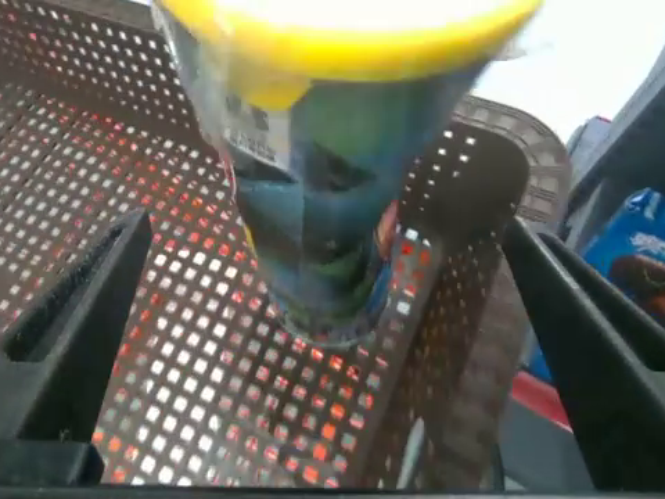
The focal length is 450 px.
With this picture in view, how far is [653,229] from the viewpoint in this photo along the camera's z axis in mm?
501

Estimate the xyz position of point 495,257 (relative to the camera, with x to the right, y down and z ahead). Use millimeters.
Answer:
(71, 3, 209)

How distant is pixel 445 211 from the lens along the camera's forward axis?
285 millimetres

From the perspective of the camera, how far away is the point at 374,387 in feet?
0.88

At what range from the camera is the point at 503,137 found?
0.762 feet

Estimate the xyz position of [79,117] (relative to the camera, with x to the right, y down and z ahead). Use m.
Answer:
(-0.200, -0.105, 0.347)

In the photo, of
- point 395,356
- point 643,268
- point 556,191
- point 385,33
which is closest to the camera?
point 385,33

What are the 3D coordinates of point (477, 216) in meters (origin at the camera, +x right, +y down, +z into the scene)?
(0.081, -0.018, 0.267)

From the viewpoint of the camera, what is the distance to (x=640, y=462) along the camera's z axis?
0.08m

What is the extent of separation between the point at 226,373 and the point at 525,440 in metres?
0.77

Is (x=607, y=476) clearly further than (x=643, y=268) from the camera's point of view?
No

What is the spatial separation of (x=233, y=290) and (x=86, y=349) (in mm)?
209

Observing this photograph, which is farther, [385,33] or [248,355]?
[248,355]

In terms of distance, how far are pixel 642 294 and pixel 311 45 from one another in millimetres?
582

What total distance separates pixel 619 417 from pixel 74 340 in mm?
98

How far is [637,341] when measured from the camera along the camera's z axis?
0.09 m

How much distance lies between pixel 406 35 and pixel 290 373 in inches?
8.98

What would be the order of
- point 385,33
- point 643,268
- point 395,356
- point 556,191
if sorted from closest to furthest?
point 385,33 < point 556,191 < point 395,356 < point 643,268

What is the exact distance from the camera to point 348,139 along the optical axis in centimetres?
9.3

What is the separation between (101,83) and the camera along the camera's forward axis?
12.48 inches

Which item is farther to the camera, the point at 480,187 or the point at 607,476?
the point at 480,187

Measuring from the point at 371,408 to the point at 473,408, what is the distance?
0.314 ft

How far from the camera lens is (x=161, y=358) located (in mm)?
275
